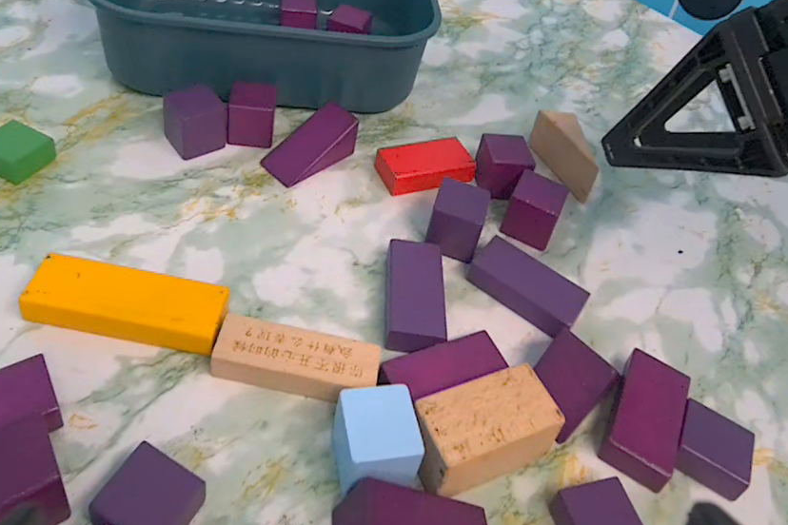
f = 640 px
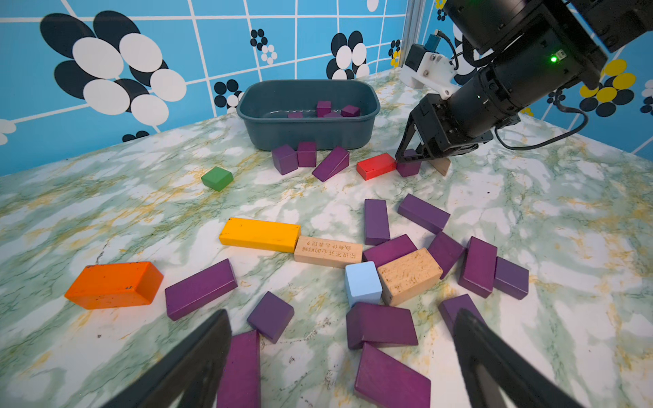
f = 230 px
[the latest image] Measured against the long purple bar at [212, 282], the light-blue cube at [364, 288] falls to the right in the image.
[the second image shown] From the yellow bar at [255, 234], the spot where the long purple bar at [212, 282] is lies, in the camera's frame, 3 centimeters to the left, 4 centimeters down and 4 centimeters back.
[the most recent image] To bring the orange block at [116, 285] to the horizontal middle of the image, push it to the right.
